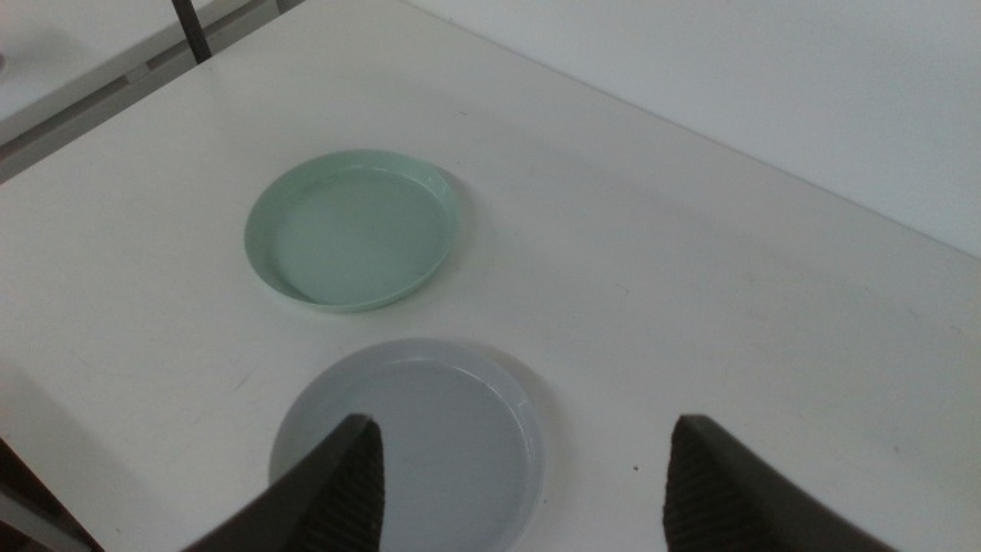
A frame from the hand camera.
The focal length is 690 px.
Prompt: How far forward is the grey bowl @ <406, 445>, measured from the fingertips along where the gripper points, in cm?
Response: Approximately 32.2 cm

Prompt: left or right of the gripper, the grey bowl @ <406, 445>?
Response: Left

